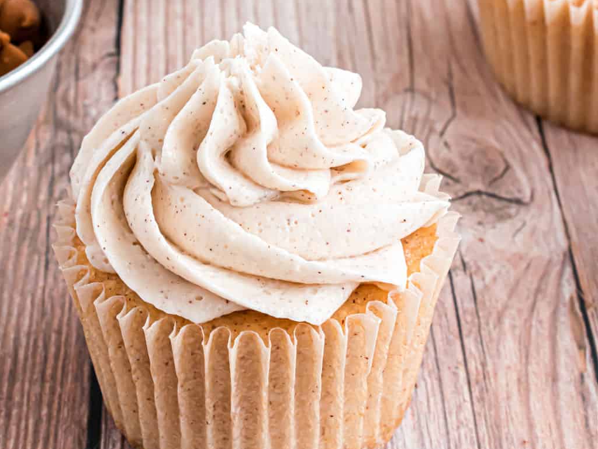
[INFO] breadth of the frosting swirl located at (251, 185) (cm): 6.4
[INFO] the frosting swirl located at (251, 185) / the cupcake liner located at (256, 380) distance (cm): 3.3
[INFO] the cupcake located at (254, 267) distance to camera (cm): 31.6
